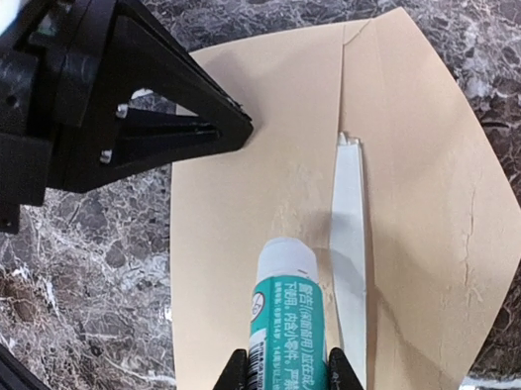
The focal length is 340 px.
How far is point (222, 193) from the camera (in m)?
0.162
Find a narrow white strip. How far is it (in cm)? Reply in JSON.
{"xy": [347, 220], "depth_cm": 14.2}
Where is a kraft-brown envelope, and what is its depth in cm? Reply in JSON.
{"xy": [366, 78], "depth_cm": 15.0}
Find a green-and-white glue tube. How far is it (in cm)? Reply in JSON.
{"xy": [287, 383], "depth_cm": 7.3}
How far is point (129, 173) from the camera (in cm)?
12.6
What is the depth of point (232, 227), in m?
0.159
